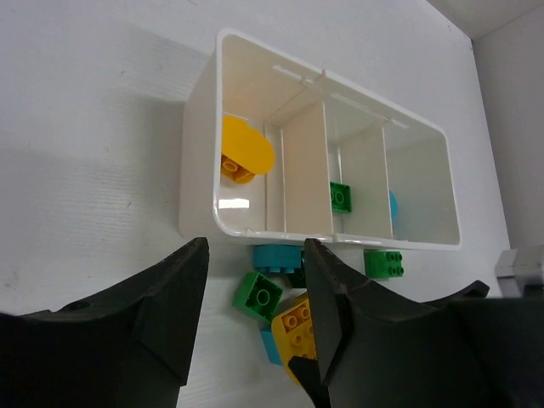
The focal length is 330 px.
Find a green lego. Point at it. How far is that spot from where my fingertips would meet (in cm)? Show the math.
Where the fingertips would meet: pixel (260, 245), depth ≈ 14.9 cm
Green lego: pixel (340, 195), depth ≈ 36.9 cm
Forward = object depth − fingertip depth = 36.9 − 14.9 = 22.0 cm
Right of the fingertips ≈ 8.0 cm
Down from the fingertips ≈ -3.0 cm
Straight-line distance = √(forward² + right² + down²) = √(22.0² + 8.0² + (-3.0)²) = 23.6 cm
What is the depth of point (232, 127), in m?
0.279
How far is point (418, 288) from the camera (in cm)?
45.6
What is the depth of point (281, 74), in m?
0.265
